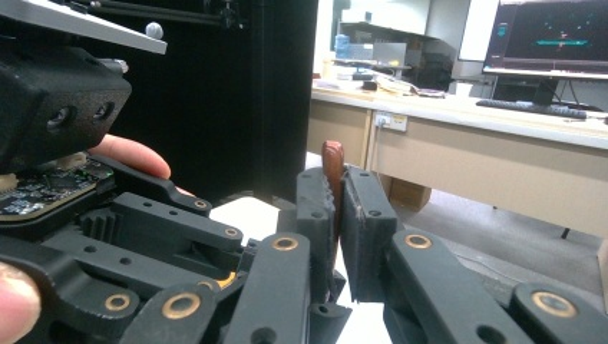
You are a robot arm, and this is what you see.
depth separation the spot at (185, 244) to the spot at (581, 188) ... 1.13 m
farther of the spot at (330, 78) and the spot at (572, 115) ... the spot at (330, 78)
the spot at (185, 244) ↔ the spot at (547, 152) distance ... 1.56 m
